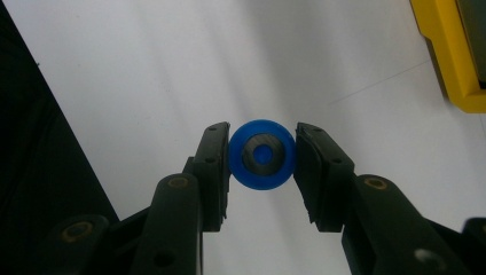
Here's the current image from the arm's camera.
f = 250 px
Prompt: For my lab report, what is the width of the blue disc near (272,150)?
Response: 0.9 inches

Prompt: What's the distance to the blue disc near (272,150) from the camera position?
Response: 3.5 inches

